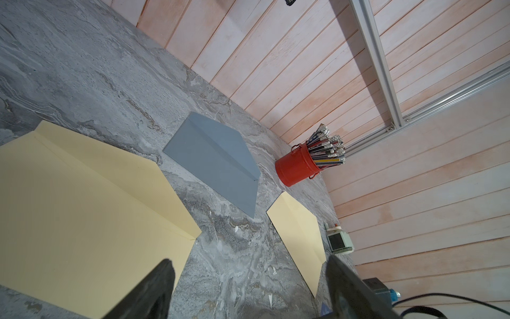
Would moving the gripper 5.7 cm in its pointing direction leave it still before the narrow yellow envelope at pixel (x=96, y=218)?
Yes.

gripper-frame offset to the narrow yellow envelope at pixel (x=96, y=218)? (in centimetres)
16.8 cm left; 5.1 cm down; 8.6 cm forward.

